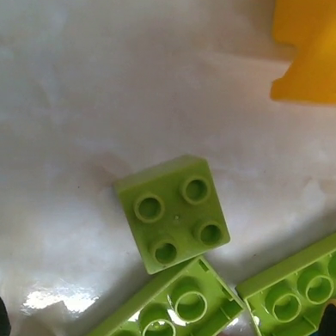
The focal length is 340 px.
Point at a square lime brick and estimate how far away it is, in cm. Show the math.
Pixel: (172, 212)
Edges: (131, 229), (217, 194)
Apparent span = sqrt((217 - 131)**2 + (229 - 194)**2) = 93 px
Actual span ~ 3.1 cm
Distance from the camera = focal length * actual span / apparent span = 340 * 3.1 / 93 = 11.3 cm
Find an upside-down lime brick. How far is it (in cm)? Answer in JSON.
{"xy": [156, 330], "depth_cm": 13.3}
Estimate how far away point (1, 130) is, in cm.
11.5
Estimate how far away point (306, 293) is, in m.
0.14
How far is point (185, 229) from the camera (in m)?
0.11
